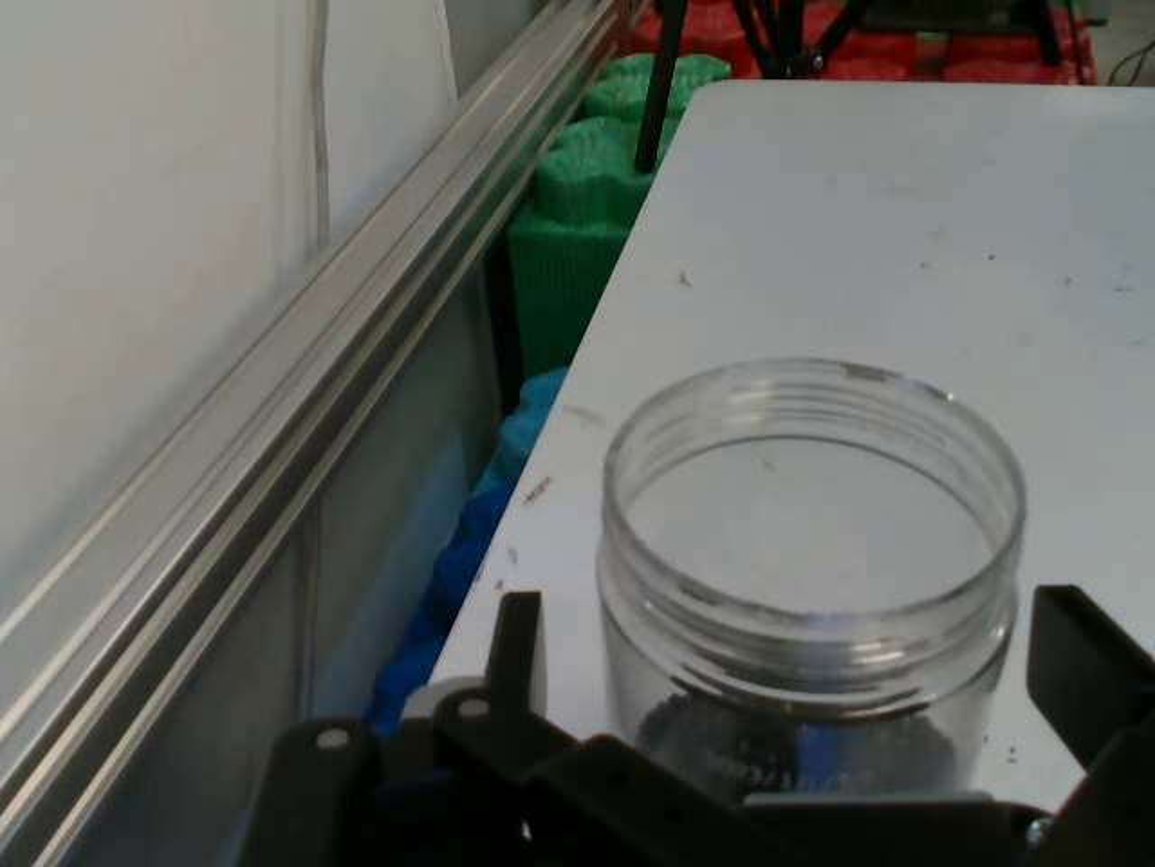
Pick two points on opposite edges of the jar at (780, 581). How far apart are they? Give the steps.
True size ≈ 6.0 cm
Opposite edges: (598, 581), (1013, 581)
Apparent size = 1013 - 598 = 415 px
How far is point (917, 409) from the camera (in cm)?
17.7
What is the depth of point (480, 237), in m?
0.739
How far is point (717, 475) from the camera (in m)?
0.180
